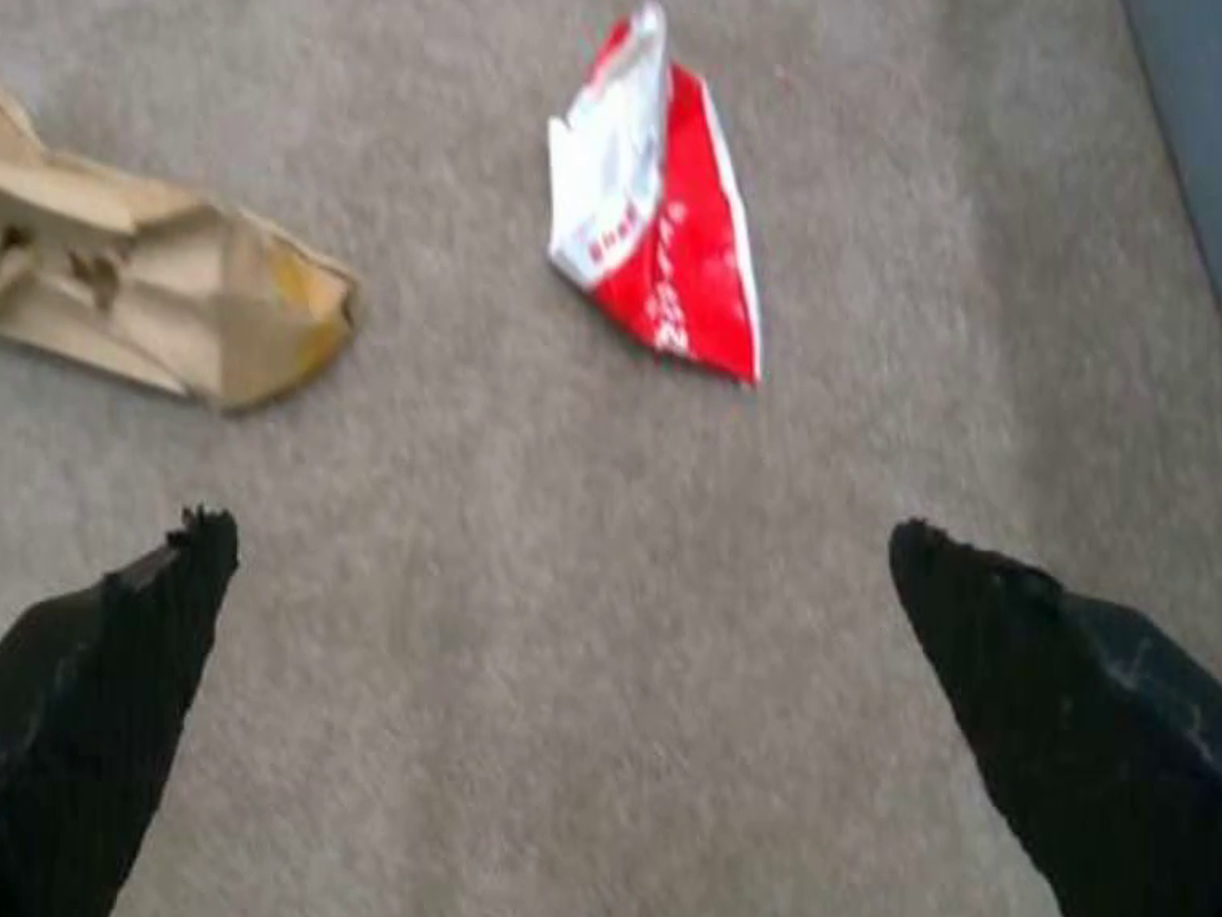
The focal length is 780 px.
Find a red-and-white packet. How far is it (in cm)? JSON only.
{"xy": [646, 236], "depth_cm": 35.0}
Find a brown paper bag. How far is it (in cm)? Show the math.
Location: (130, 276)
Endpoints: (71, 357), (159, 181)
Apparent size = √((159 - 71)² + (357 - 181)²) = 197 px
Actual size ≈ 7.9 cm
Depth = focal length · actual size / apparent size = 780 · 7.9 / 197 = 31.3 cm
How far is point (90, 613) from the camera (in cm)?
8.9
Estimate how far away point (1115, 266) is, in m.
0.420
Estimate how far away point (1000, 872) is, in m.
0.294
